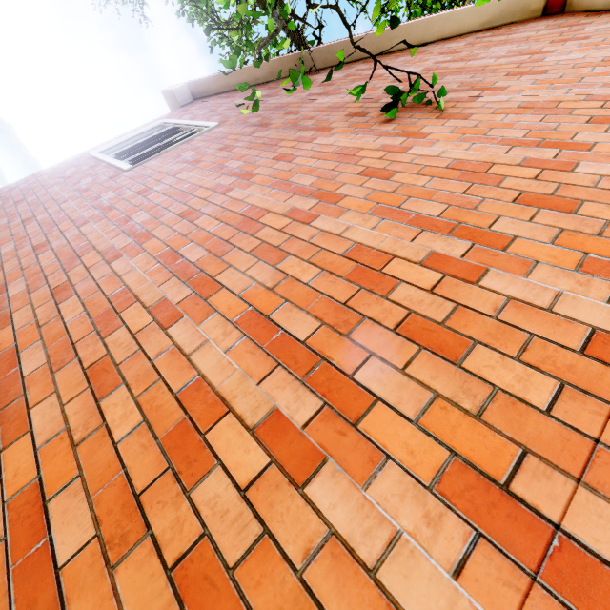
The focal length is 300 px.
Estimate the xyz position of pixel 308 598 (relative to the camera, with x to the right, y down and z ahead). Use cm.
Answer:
(1, 69, 71)

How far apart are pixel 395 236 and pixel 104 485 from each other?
1583mm

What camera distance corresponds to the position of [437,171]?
1.93 metres

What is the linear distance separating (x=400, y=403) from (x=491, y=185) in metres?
1.40

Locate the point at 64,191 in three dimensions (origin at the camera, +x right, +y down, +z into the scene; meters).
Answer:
(-2.94, -1.39, 3.72)

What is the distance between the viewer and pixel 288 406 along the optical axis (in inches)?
41.8

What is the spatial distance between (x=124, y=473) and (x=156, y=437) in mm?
139

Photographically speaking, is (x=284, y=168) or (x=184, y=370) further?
(x=284, y=168)

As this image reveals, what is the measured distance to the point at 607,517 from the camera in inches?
27.1

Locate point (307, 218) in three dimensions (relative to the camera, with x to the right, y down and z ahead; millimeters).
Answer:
(15, -538, 1903)

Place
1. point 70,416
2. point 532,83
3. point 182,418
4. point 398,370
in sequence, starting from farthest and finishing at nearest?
point 532,83 → point 70,416 → point 182,418 → point 398,370

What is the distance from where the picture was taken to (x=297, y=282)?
4.93 feet

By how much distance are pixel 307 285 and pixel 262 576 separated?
3.46ft

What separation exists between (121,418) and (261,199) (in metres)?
1.66

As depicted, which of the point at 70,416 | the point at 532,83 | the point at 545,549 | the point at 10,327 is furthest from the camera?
the point at 532,83

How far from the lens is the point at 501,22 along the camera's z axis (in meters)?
4.20

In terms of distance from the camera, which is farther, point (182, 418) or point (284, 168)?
point (284, 168)

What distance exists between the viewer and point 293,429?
39.4 inches

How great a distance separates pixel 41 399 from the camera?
137cm

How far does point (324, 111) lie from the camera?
3.41 meters

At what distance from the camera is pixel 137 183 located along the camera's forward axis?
3.23 metres

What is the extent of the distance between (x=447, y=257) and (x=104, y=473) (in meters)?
1.59
